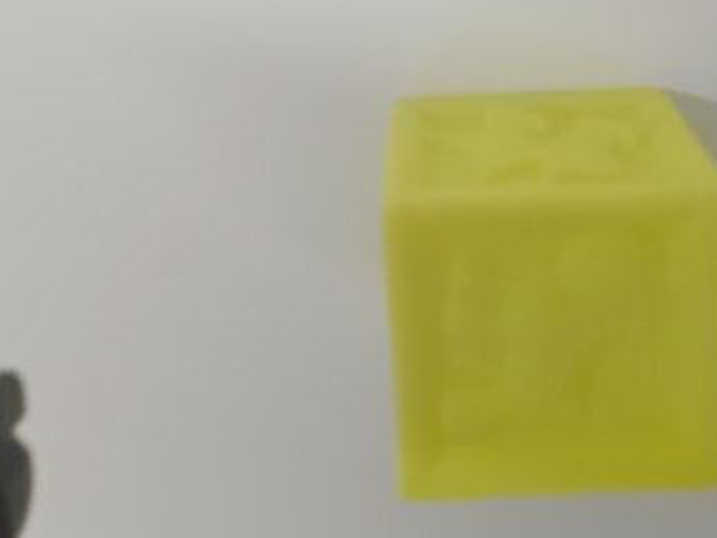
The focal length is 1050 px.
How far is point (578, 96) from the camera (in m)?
0.204
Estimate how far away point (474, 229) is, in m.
0.167
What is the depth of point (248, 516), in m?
0.236
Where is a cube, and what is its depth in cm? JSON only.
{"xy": [560, 221], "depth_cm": 16.7}
